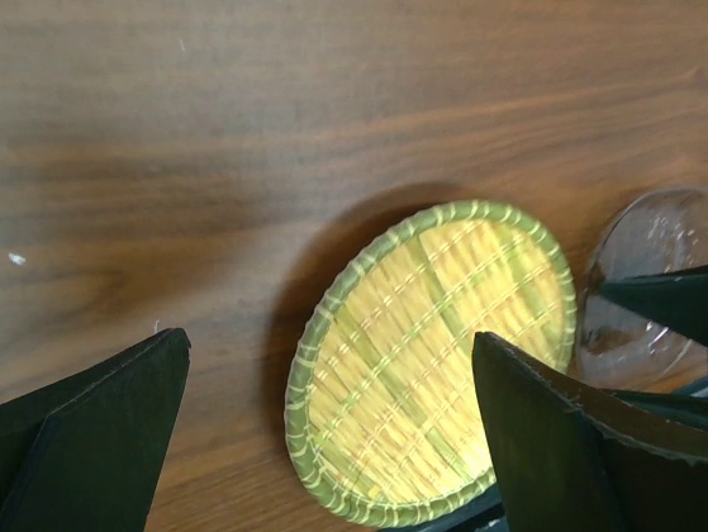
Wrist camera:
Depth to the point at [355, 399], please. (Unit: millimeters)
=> 238 millimeters
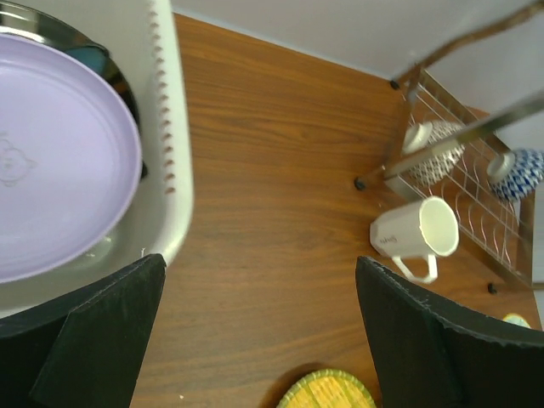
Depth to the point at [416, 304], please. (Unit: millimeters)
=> 89 millimeters
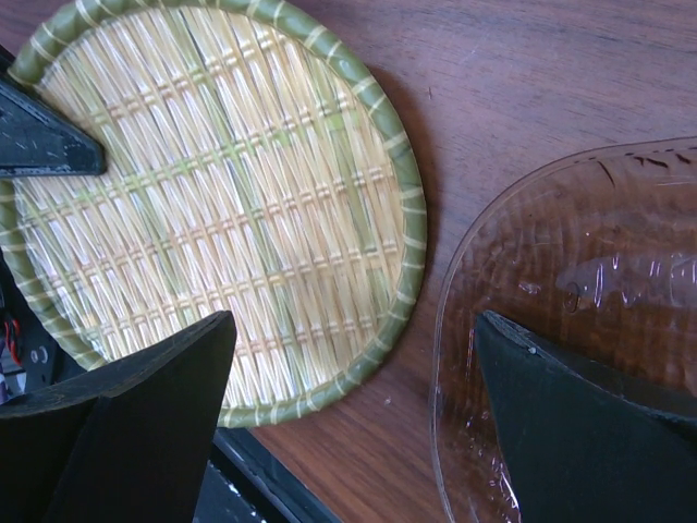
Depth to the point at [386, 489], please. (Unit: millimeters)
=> 184 millimeters
